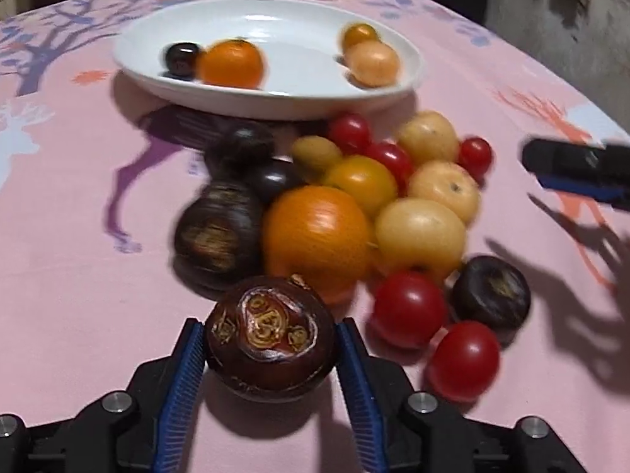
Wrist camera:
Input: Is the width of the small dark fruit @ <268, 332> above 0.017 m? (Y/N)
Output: Y.
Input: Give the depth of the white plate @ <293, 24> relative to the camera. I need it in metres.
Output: 0.370 m.
